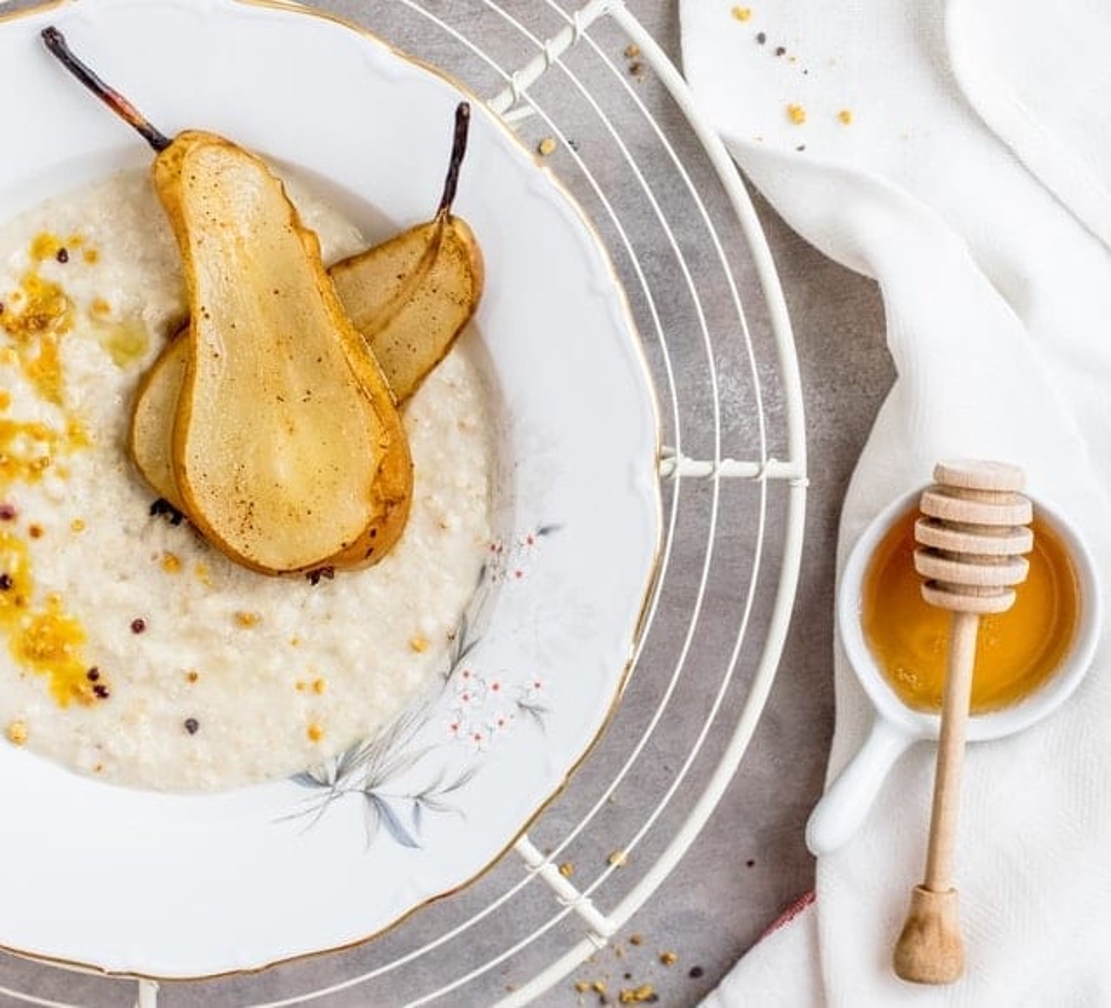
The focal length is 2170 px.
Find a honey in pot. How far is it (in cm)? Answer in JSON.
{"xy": [998, 638], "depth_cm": 56.5}
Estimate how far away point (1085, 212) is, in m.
0.568
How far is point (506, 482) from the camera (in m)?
0.524
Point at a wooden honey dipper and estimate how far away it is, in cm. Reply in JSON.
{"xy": [962, 586], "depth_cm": 53.5}
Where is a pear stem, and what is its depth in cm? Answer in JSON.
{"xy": [103, 89], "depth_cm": 49.4}
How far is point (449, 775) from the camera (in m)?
0.520
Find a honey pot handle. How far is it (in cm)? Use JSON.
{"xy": [856, 788], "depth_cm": 56.0}
